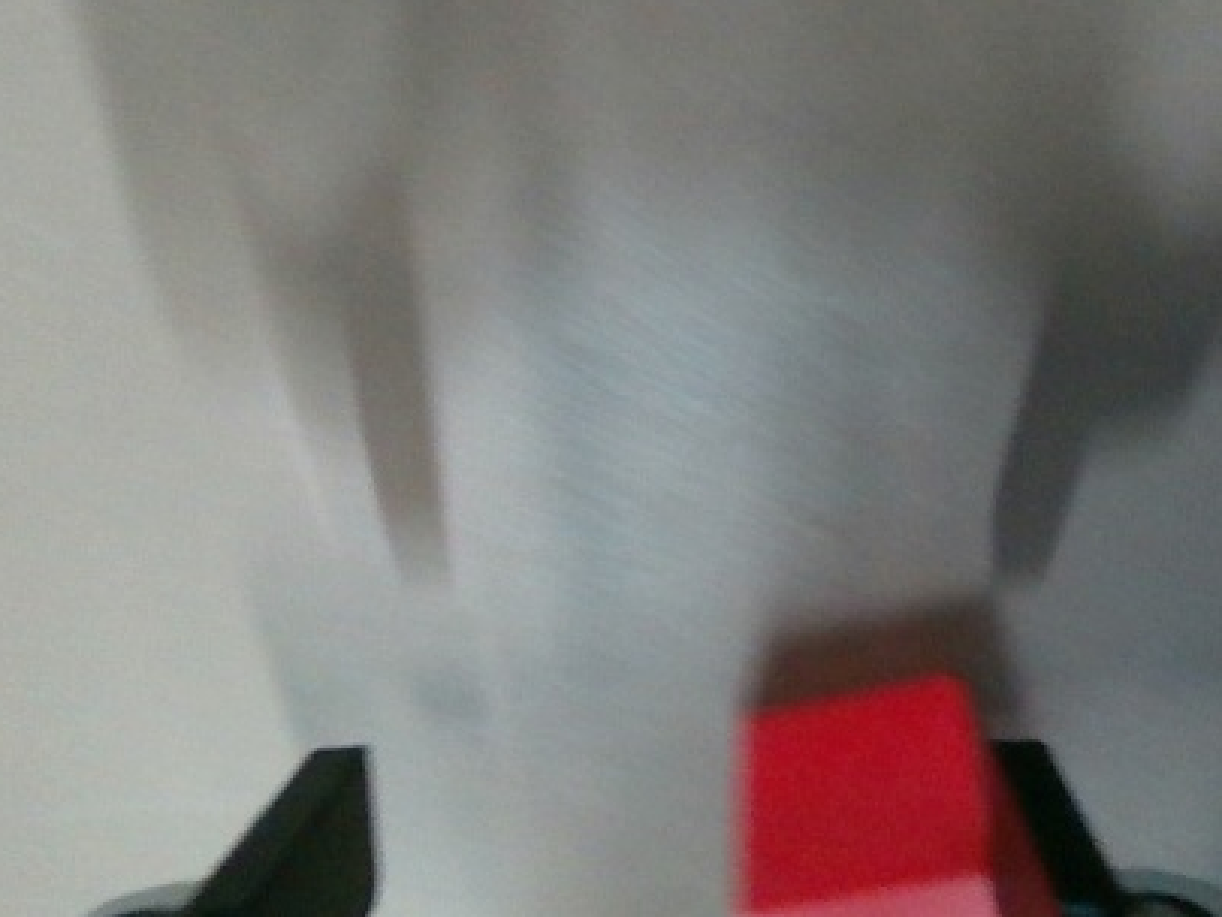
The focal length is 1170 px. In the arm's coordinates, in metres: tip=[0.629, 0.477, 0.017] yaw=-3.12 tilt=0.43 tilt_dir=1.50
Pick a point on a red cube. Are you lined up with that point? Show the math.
Red cube: at (879, 864)
Spot straight below the gripper: (696, 631)
Gap right in the image: about 0.028 m
Gap up in the image: about -0.010 m
Image right, in the arm's axes = (cos(yaw), sin(yaw)) = (cos(-3.12), sin(-3.12)) = (-1.000, -0.022)
Image up, in the arm's axes = (-sin(yaw), cos(yaw)) = (0.022, -1.000)
Move = gap right * image right + gap up * image up = 0.028 * (-1.000, -0.022) + (-0.010) * (0.022, -1.000) = (-0.028, 0.009) m
New position = tip + move = (0.629, 0.477) + (-0.028, 0.009) = (0.601, 0.486) m
Length of the move = sqrt((-0.028)^2 + 0.009^2) = 0.029 m
Lined up (within 0.02 m)? 0.029 >= 0.02, so no
